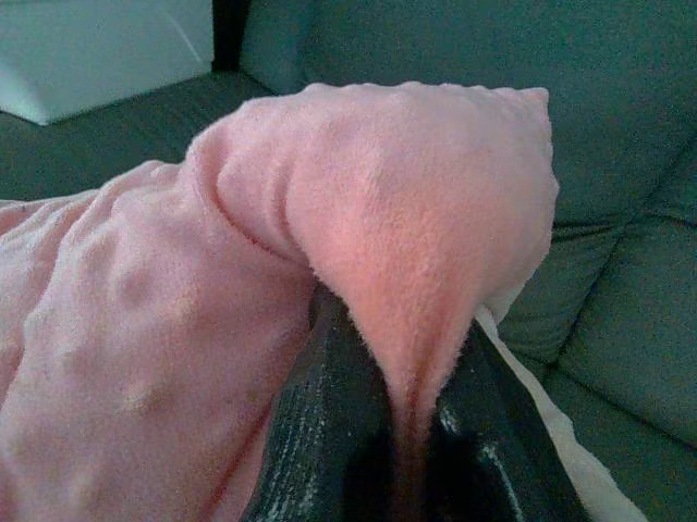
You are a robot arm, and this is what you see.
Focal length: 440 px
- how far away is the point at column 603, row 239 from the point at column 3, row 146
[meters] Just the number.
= 0.696
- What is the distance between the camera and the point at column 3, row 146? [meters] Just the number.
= 0.508
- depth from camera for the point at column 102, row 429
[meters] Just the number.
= 0.083
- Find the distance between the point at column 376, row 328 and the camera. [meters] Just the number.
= 0.065
